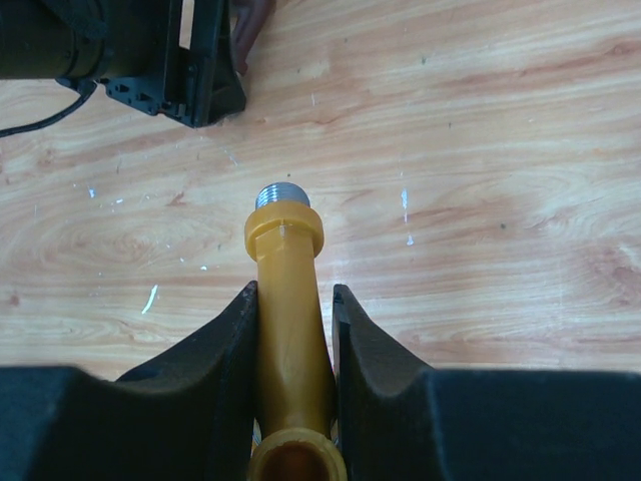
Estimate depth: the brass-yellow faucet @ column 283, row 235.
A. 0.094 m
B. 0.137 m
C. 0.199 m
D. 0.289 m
B. 0.137 m
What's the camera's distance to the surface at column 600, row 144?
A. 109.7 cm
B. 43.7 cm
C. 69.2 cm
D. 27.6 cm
D. 27.6 cm
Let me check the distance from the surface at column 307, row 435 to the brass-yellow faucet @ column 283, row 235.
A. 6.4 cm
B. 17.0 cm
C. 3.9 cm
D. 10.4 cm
A. 6.4 cm
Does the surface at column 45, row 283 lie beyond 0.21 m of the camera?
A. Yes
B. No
A. Yes
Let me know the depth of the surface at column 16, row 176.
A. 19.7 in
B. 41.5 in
A. 19.7 in
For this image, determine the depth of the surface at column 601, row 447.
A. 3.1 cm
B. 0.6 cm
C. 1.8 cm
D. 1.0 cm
A. 3.1 cm
